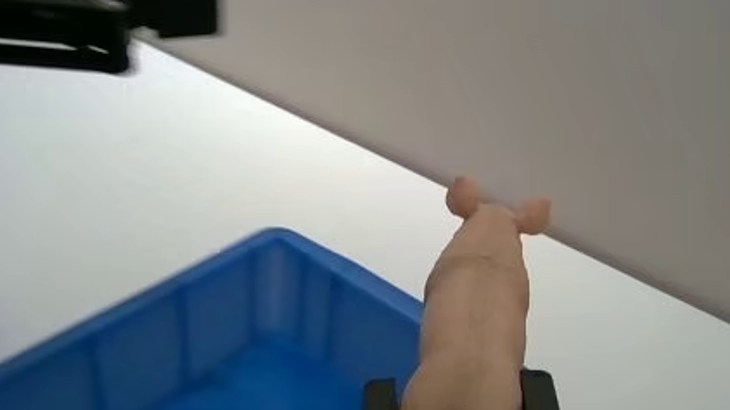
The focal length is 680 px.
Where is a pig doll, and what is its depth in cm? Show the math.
Pixel: (462, 398)
Edges: (421, 341), (523, 362)
Apparent size = √((523 - 421)² + (362 - 341)²) = 104 px
Real size ≈ 2.6 cm
Distance from the camera = focal length · real size / apparent size = 680 · 2.6 / 104 = 17.0 cm
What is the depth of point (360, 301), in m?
0.346
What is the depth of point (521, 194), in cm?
55.8
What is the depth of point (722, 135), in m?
0.453
